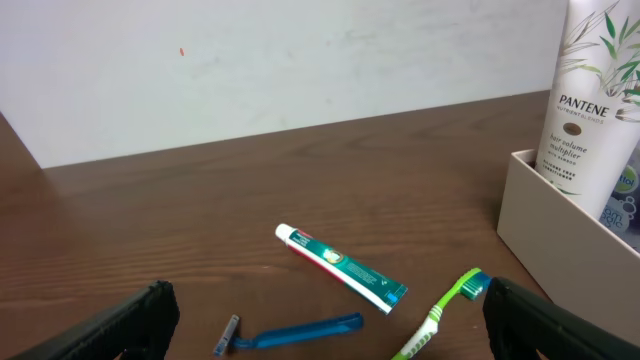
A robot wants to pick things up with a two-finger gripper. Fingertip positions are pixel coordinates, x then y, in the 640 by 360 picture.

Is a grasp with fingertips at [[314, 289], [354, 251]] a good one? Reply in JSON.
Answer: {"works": true}

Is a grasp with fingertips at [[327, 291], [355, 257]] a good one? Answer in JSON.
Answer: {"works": true}

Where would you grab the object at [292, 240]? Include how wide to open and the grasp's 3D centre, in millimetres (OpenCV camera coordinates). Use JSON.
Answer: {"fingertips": [[314, 284], [335, 247]], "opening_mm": 50, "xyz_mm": [3, 82, 316]}

